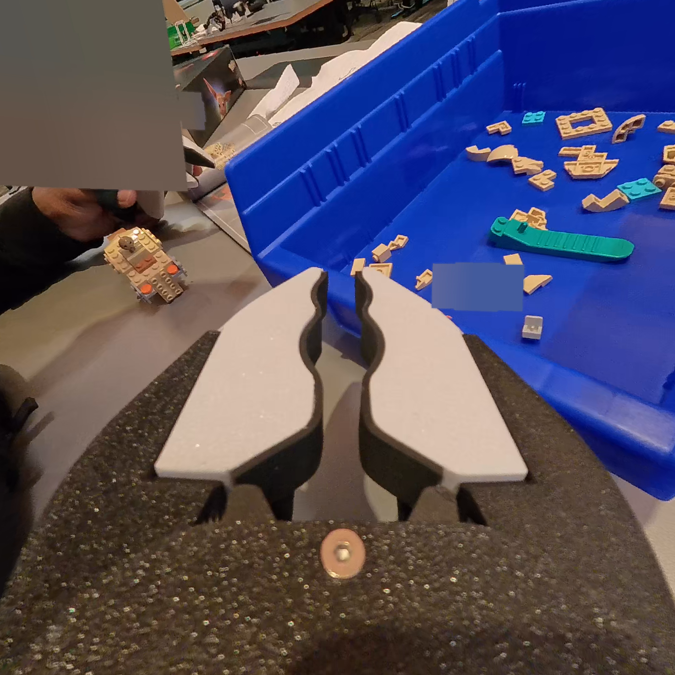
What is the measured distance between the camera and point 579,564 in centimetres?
5.6

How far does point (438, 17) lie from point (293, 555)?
32.2 cm

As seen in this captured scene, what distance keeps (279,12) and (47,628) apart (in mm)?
3194

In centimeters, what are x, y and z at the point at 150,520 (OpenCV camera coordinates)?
(-2.8, 2.7, 6.0)

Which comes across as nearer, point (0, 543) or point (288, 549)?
point (288, 549)

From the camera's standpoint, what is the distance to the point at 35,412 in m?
0.279

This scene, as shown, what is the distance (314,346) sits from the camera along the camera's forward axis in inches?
4.10

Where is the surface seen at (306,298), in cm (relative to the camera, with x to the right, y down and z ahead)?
(-0.9, -1.2, 10.8)

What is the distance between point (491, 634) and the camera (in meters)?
0.047

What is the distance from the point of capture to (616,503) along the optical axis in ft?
0.206

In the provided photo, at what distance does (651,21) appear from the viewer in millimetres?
220

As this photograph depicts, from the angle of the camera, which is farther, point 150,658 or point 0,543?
point 0,543

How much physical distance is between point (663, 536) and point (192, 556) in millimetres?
152

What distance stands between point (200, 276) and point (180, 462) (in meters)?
0.279

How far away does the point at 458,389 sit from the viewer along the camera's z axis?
8.1cm

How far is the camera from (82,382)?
281 millimetres

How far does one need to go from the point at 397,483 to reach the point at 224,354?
0.047 m

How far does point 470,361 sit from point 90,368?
0.977 feet

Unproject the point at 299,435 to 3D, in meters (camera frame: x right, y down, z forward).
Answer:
(-0.007, 0.018, 0.072)

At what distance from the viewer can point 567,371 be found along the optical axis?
118 mm
